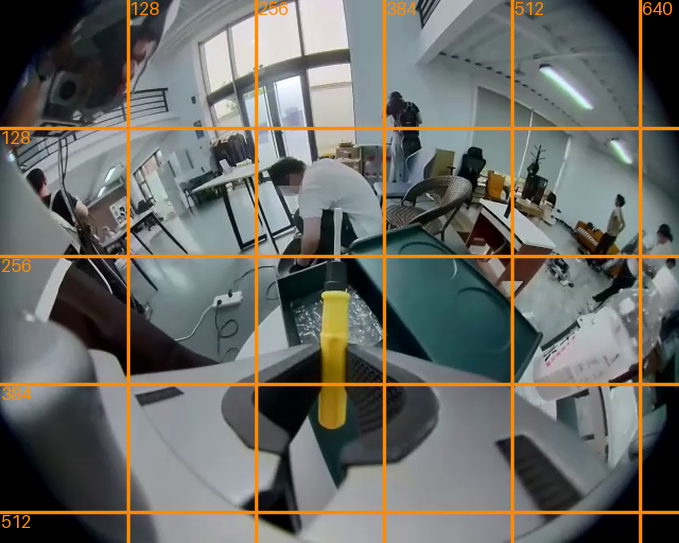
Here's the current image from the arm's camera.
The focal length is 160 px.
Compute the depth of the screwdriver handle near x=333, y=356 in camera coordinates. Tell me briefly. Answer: It's roughly 3.6 inches from the lens.
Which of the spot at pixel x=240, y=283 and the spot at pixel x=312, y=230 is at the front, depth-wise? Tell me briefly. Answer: the spot at pixel x=312, y=230
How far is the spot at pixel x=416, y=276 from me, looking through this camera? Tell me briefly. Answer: Depth: 7.6 inches.
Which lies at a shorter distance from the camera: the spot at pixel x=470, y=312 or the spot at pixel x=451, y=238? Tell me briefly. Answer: It looks like the spot at pixel x=470, y=312 is nearer.
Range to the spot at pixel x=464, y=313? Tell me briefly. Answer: It's 5.8 inches away.
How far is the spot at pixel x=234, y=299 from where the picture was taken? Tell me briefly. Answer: Approximately 44.8 inches.
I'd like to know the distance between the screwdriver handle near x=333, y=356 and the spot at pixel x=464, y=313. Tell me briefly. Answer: Best guess: 6.1 inches.
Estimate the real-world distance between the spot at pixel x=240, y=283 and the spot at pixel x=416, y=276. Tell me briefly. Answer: 57.5 inches or so.
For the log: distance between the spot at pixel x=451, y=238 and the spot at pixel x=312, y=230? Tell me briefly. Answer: 56.8 inches
